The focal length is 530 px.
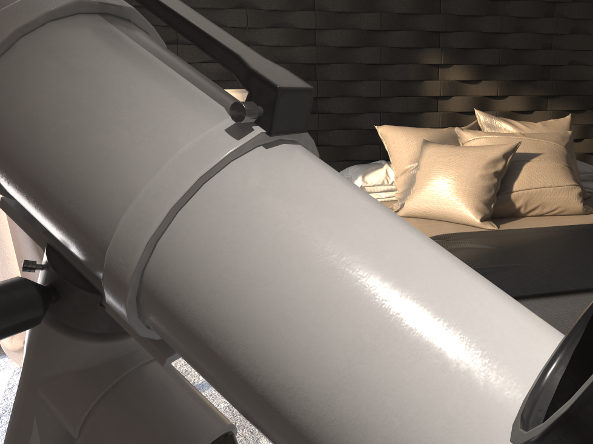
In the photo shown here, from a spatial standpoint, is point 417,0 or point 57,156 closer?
point 57,156

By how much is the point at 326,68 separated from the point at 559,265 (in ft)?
6.52

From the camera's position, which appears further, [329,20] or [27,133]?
[329,20]

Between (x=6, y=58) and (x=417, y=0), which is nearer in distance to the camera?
(x=6, y=58)

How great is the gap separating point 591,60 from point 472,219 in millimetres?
1977

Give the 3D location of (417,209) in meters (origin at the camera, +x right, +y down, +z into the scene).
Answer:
(0.58, -0.06, 2.51)

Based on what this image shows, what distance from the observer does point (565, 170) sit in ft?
8.16

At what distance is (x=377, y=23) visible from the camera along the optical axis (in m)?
3.20

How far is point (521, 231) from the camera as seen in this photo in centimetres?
216

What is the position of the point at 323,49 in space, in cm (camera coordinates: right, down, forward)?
(16, -104, 320)

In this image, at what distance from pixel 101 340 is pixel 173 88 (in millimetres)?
134

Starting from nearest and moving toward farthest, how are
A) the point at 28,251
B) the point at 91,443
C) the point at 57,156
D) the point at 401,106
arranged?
the point at 57,156 → the point at 91,443 → the point at 28,251 → the point at 401,106

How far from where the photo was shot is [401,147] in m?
2.83

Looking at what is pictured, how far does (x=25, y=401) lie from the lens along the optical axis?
0.30 m

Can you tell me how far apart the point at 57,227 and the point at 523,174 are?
100 inches

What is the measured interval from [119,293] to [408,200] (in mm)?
2420

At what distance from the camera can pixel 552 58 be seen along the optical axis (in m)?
3.37

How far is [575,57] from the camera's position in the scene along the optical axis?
3.43m

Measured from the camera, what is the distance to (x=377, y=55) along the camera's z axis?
10.6 ft

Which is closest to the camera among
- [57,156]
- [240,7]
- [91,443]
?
[57,156]

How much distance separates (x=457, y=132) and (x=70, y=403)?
2.72 meters

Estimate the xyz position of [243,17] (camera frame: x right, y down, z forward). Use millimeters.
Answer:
(-297, -1178, 3109)

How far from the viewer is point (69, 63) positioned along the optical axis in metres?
0.22
